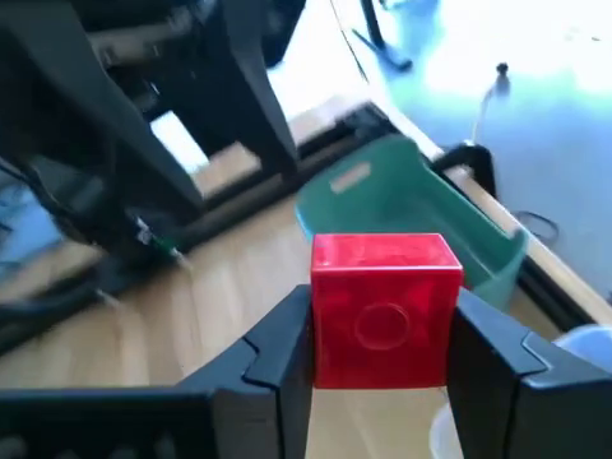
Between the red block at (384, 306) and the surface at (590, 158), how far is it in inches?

65.9

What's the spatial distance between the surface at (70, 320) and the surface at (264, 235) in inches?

11.4

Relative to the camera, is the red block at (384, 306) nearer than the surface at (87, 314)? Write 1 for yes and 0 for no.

1

